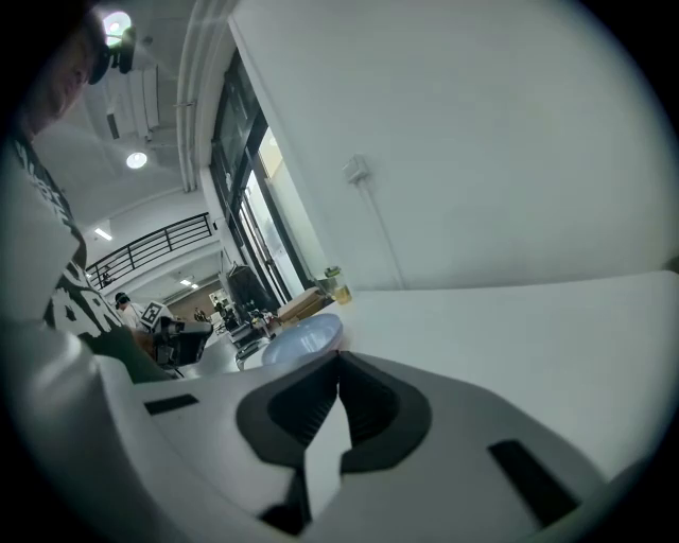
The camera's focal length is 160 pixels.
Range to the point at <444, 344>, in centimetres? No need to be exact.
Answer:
28 centimetres
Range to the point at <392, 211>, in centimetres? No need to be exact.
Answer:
54 centimetres
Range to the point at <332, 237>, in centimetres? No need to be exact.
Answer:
80 centimetres
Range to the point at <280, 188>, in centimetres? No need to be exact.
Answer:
146 centimetres
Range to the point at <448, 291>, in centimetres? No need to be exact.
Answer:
44 centimetres
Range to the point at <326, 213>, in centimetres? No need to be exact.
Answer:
77 centimetres
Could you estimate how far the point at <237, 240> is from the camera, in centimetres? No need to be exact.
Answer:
346 centimetres
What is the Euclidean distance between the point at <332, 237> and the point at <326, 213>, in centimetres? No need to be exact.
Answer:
12 centimetres
